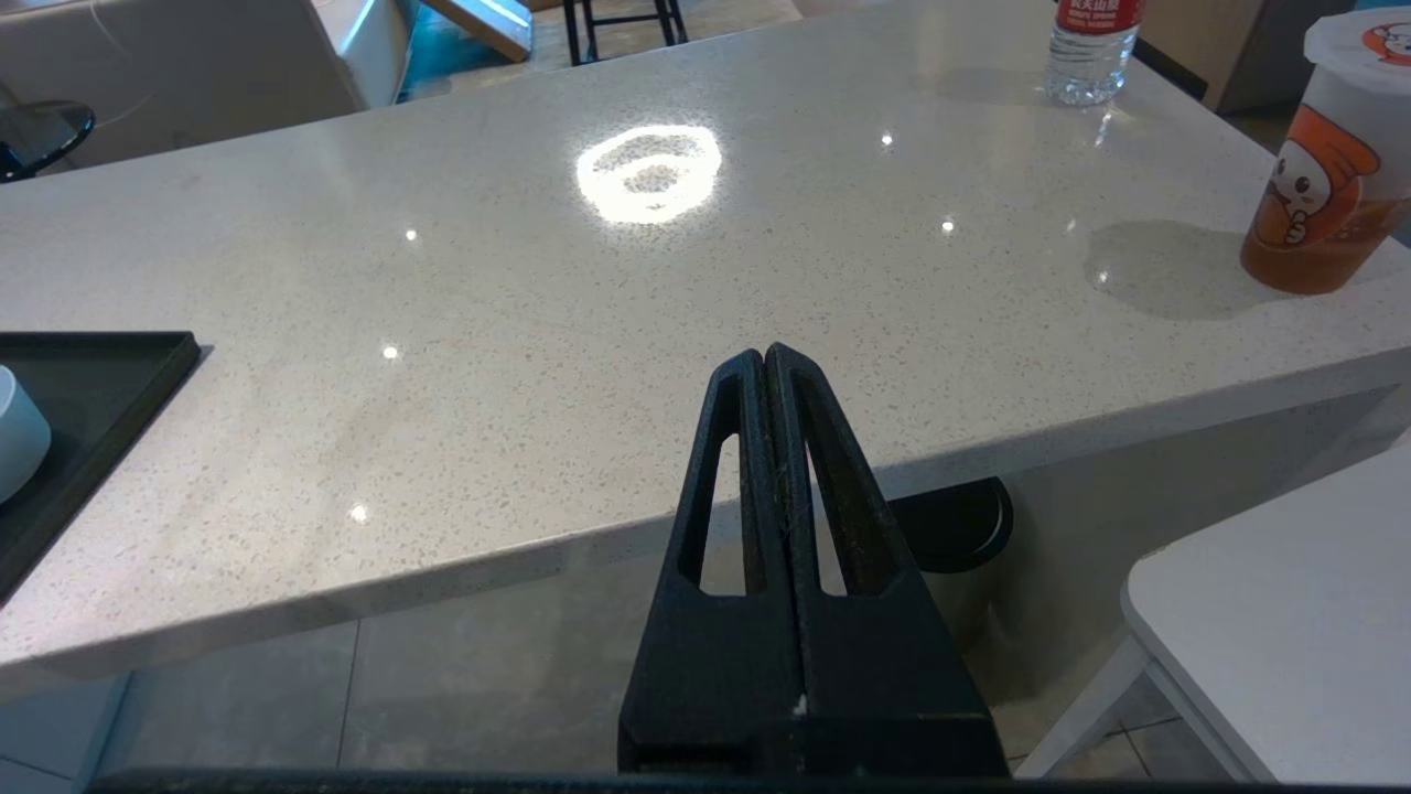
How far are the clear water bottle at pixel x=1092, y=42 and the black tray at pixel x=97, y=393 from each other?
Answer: Roughly 75.7 centimetres in a straight line.
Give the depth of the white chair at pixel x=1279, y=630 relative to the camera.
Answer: The white chair at pixel x=1279, y=630 sits about 37.1 centimetres away.
